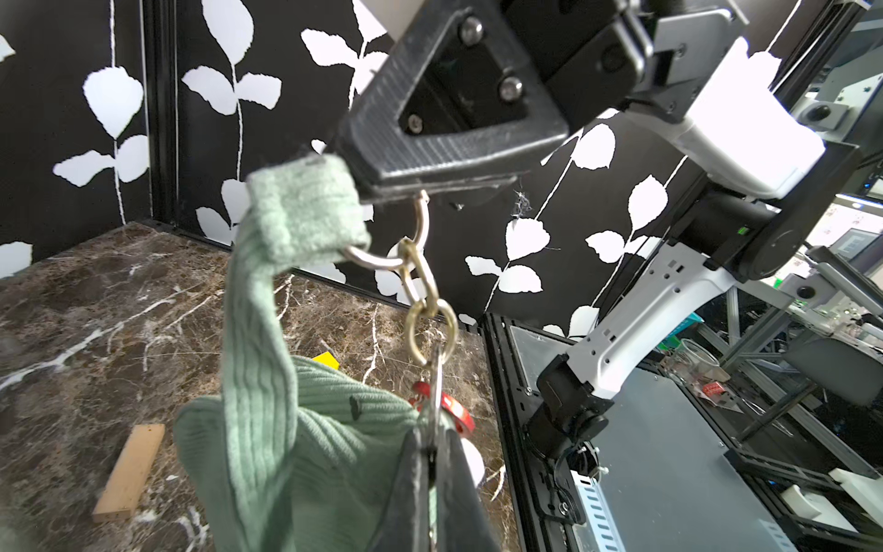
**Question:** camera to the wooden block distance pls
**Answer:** ~28.3 cm

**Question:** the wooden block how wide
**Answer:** ~3.2 cm

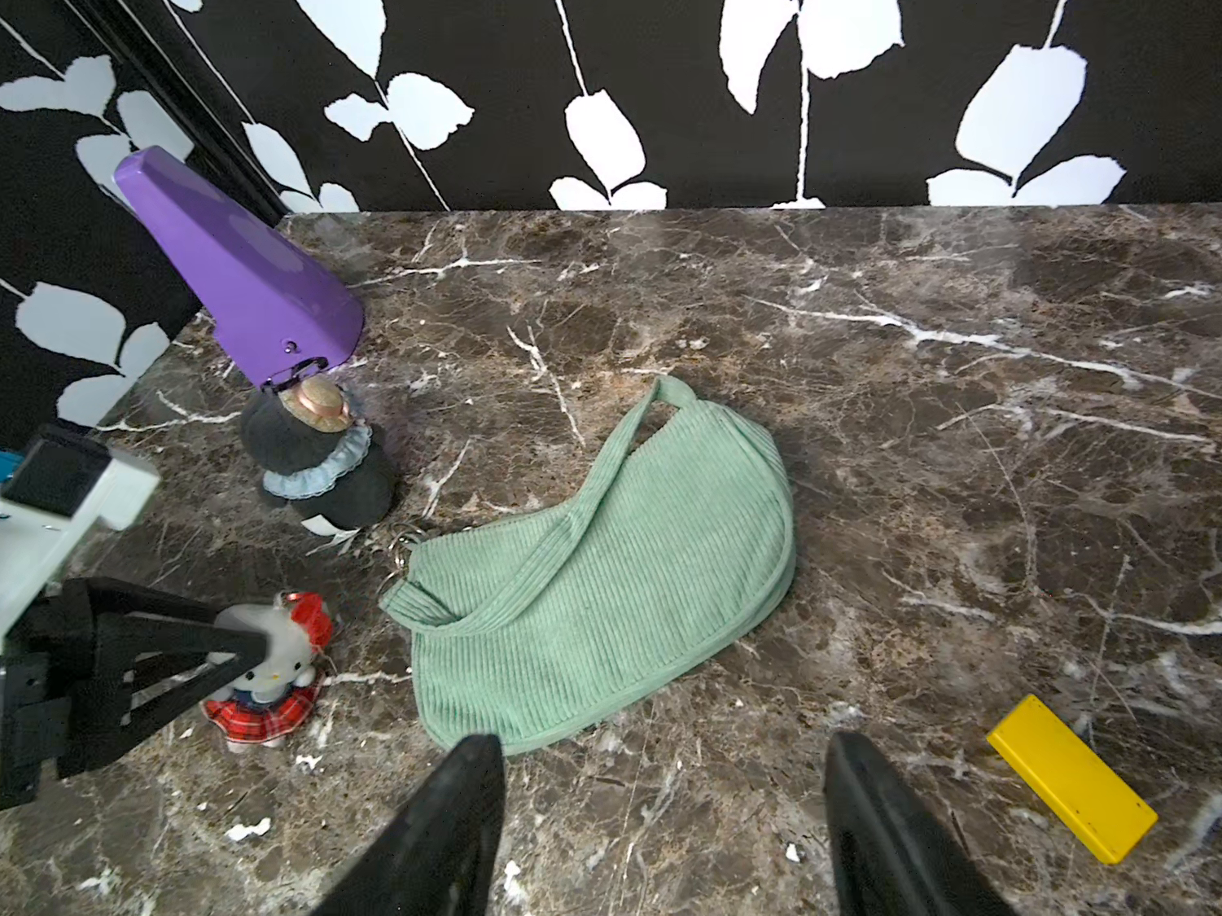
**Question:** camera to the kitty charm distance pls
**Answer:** ~32.9 cm

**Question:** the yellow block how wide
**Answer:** ~3.1 cm

